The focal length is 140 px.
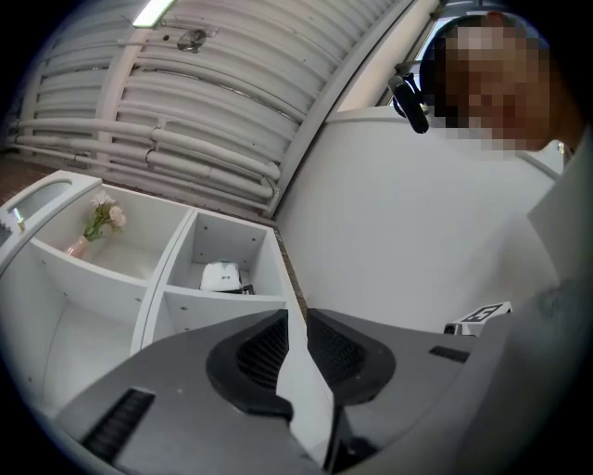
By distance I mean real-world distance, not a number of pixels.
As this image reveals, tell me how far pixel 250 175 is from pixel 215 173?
418 millimetres

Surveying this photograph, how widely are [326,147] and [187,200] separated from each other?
3.920ft

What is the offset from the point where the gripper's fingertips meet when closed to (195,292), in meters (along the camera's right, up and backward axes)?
(-0.201, -0.052, -0.109)

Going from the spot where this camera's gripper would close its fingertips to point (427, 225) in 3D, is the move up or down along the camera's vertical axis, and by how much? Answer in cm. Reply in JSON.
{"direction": "up", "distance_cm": 9.1}

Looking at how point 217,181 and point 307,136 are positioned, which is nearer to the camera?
point 217,181

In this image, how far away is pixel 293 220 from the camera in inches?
45.25

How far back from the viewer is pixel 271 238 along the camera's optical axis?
1.672 feet

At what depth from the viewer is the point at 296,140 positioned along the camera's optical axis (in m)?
1.168

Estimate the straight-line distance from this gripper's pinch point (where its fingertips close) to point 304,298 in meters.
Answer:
0.757

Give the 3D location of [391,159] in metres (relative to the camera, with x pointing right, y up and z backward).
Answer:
(0.433, 0.359, -0.525)

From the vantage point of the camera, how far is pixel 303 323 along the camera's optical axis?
0.286m

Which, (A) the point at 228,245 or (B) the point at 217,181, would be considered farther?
(B) the point at 217,181

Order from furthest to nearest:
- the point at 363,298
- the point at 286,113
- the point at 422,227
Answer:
the point at 286,113 → the point at 363,298 → the point at 422,227

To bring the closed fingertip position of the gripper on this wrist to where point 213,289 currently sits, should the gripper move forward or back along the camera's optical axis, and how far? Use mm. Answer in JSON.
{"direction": "forward", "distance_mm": 136}

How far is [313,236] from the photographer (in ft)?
2.878

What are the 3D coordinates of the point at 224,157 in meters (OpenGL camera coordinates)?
(-0.504, 0.552, -0.829)

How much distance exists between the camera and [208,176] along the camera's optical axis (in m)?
0.860

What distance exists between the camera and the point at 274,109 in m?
1.034

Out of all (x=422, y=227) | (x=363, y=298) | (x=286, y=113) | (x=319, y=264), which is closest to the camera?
(x=422, y=227)

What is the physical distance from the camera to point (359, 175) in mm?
676

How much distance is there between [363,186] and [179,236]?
2.501ft

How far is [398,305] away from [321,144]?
123.6cm

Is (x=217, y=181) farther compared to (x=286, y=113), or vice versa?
(x=286, y=113)

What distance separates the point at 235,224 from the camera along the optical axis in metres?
0.481

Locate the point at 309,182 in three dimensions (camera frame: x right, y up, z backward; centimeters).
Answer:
(9.9, 43.8, -107.5)

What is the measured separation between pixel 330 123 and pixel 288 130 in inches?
16.28

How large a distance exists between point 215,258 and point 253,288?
0.203m
